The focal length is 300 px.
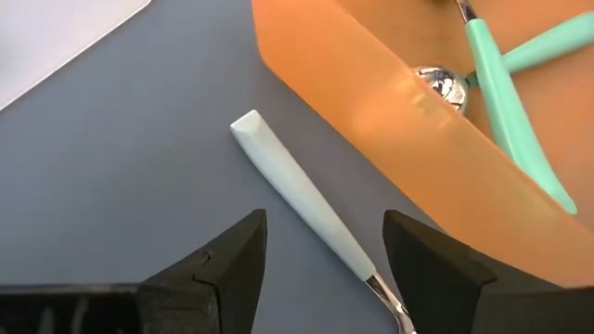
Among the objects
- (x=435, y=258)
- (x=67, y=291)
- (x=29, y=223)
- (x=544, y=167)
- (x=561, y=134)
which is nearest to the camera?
(x=67, y=291)

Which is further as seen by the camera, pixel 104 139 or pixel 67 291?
pixel 104 139

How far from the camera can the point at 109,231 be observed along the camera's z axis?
0.12 meters

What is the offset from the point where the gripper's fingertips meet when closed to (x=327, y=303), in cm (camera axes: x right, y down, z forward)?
(0.1, 3.6, 1.5)

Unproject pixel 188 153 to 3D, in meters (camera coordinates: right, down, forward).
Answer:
(-0.048, -0.007, 0.130)

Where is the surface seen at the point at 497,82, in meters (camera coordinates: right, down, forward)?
(0.099, -0.044, 0.150)

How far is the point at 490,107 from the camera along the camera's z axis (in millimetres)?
150

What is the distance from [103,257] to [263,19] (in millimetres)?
113

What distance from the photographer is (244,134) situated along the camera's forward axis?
125mm

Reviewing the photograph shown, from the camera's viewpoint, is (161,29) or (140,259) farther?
(161,29)

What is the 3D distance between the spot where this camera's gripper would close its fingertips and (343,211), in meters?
0.03

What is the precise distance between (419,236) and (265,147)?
70mm

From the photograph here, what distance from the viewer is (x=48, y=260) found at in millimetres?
110

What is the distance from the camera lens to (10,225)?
0.11 meters

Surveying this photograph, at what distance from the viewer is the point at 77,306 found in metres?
0.04

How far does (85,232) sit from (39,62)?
73 mm

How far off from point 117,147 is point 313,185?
0.08m

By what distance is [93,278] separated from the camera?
111mm

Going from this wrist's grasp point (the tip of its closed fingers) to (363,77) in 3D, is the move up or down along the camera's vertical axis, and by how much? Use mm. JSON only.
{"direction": "up", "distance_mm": 51}

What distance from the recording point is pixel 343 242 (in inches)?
5.00

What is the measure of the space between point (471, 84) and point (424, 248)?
125mm

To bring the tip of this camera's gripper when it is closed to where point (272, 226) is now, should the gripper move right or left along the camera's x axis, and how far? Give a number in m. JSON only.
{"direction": "left", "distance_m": 0.022}

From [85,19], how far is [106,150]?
0.06 meters

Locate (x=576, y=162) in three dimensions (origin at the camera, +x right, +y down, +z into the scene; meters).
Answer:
(0.154, -0.004, 0.165)

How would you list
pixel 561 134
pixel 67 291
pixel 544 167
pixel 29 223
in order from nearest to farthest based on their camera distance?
pixel 67 291, pixel 29 223, pixel 544 167, pixel 561 134

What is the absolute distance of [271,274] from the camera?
12.3 cm

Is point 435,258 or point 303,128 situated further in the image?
point 303,128
